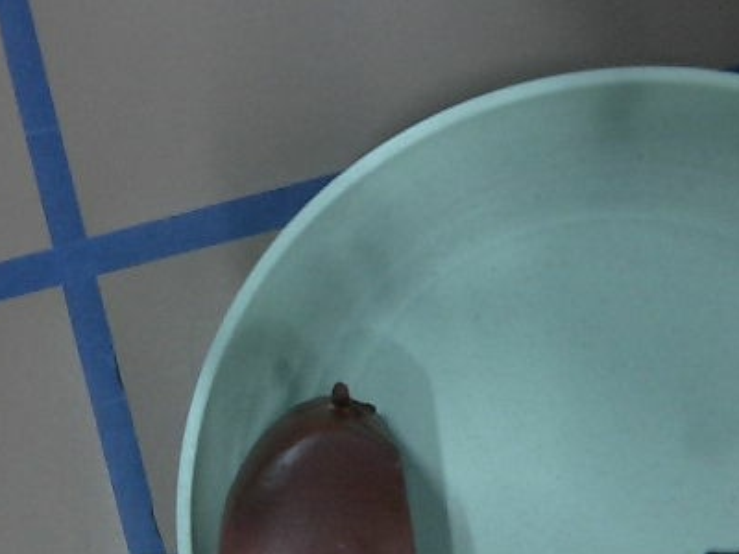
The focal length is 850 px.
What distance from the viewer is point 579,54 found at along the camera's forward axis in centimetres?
19.9

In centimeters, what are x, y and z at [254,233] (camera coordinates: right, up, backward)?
(-2.9, 1.1, -21.4)

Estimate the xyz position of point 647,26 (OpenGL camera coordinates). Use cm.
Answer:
(6.4, 5.8, -19.7)

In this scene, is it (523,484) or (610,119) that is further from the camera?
(523,484)

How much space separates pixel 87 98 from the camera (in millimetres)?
219

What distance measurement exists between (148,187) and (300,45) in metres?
0.053

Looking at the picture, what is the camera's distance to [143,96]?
21.7cm

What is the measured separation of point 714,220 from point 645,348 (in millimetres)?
33

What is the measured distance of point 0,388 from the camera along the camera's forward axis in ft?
0.749

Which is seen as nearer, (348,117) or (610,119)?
(610,119)

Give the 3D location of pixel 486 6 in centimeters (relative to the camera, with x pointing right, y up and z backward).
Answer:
(2.8, 6.4, -20.2)

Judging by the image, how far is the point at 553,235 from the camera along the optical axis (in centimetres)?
19.8

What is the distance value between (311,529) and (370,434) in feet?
0.075

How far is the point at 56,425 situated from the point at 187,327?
1.79 inches

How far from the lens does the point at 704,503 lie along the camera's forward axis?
0.649 feet

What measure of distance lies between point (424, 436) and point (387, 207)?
0.057 metres

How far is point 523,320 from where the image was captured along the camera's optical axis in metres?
0.201

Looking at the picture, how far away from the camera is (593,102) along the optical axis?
0.179m

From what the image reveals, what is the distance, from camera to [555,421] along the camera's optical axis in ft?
0.662

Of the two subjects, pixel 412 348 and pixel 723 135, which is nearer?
pixel 723 135
